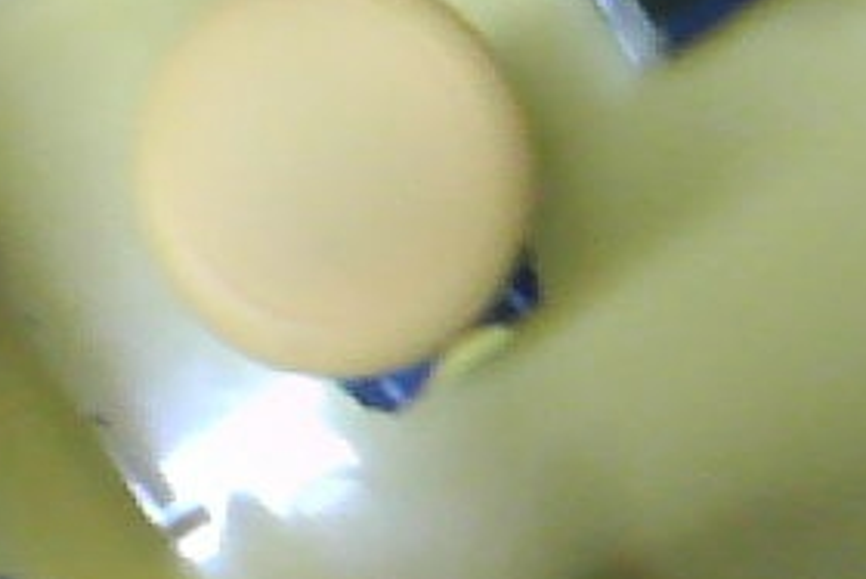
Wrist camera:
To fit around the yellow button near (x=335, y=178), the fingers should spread 3.8 cm.
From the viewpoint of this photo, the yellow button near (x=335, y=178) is 14.2 cm away.
